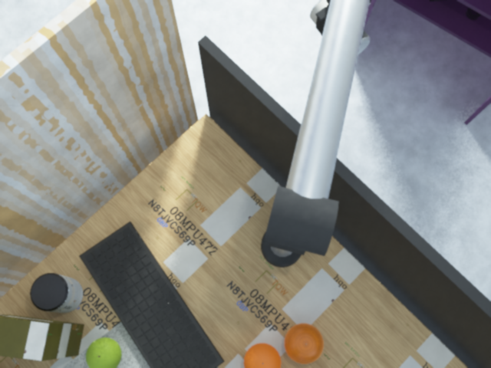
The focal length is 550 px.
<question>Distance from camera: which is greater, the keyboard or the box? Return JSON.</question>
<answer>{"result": "keyboard"}</answer>
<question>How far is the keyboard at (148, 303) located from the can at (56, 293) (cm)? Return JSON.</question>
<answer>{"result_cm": 18.7}</answer>
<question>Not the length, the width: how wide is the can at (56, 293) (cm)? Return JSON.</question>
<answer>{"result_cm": 7.1}</answer>
